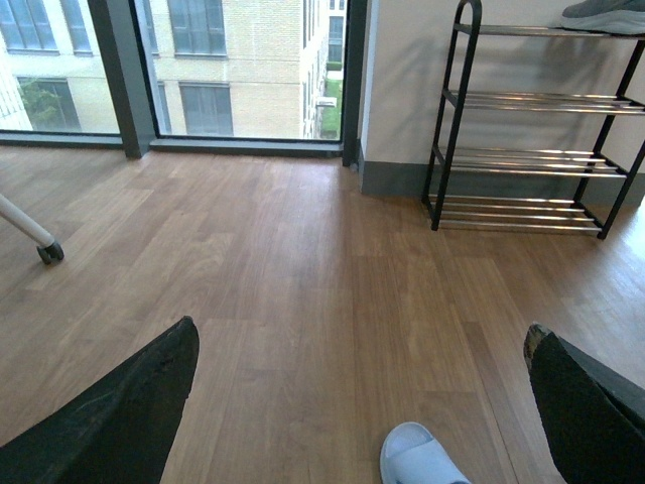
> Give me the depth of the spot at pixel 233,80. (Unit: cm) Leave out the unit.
164.6
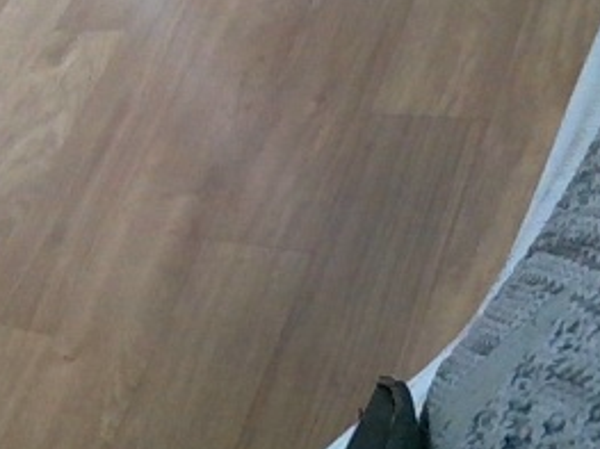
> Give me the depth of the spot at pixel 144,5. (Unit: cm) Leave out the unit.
102.0
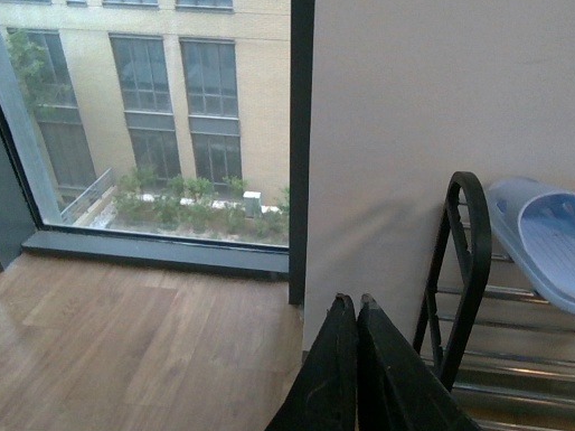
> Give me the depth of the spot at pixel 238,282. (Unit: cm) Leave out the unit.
112.0
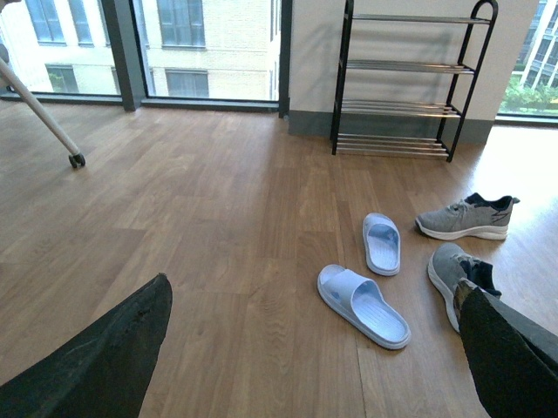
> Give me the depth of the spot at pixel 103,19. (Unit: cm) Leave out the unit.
196.7
